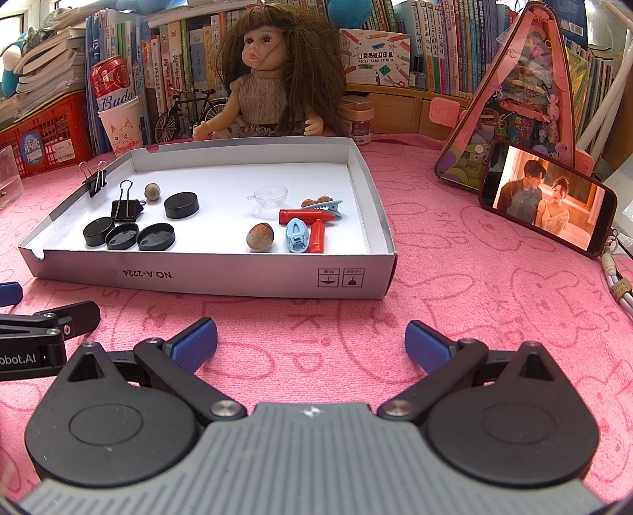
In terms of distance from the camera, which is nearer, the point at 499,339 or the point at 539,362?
the point at 539,362

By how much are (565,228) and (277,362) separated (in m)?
0.313

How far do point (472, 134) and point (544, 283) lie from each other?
18.5cm

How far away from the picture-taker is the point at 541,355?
6.3 centimetres

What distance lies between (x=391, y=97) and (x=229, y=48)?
26.8 centimetres

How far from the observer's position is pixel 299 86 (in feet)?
1.120

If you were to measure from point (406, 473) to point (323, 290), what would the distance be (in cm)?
13.9

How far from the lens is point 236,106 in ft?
1.278

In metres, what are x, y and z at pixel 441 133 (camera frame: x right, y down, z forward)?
(0.220, -0.203, 0.443)

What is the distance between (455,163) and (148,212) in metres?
0.341

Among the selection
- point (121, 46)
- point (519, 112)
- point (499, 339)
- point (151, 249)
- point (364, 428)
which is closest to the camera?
point (364, 428)

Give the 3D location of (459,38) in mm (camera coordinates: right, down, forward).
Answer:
(263, -383, 377)

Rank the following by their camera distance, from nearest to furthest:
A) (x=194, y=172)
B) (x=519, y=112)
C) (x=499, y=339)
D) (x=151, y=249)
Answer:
1. (x=499, y=339)
2. (x=151, y=249)
3. (x=519, y=112)
4. (x=194, y=172)

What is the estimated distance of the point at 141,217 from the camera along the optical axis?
0.252 meters

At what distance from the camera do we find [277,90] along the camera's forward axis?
361 mm

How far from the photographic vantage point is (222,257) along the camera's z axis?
0.522 feet

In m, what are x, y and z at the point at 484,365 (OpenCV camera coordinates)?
(0.052, 0.034, 0.073)

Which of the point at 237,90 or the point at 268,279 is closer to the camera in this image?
the point at 268,279

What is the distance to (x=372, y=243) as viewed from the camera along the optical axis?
0.214 metres

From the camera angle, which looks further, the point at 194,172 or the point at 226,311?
the point at 194,172

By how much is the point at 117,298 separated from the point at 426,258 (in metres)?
0.228

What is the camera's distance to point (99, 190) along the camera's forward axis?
277mm

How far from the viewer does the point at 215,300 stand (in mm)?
176
